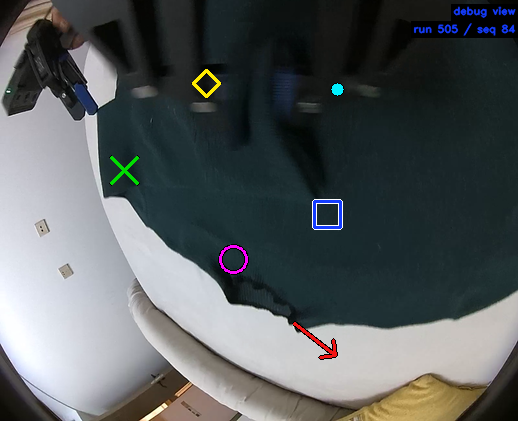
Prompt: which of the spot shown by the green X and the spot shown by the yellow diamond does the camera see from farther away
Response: spot shown by the green X

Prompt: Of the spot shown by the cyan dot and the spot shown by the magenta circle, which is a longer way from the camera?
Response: spot shown by the magenta circle

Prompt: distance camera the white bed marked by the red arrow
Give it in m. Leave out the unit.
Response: 0.190

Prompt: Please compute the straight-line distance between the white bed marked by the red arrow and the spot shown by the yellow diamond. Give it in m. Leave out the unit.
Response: 0.313

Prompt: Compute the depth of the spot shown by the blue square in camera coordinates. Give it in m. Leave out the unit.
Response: 0.124

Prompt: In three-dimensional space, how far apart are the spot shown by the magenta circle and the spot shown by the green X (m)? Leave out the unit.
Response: 0.196

